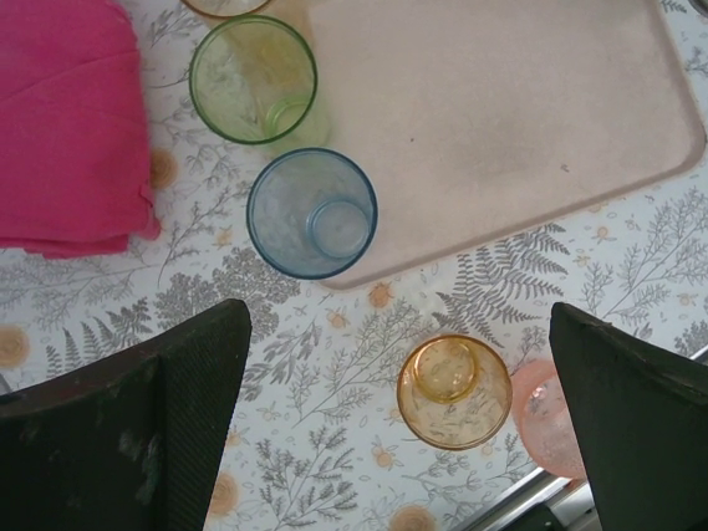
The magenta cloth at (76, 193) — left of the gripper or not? Yes.
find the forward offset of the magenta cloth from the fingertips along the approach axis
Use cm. 19.7
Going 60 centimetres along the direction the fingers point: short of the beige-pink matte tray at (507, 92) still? No.
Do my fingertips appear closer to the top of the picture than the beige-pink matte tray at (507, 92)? No.
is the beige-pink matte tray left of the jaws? No.
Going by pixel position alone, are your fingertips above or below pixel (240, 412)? Above.
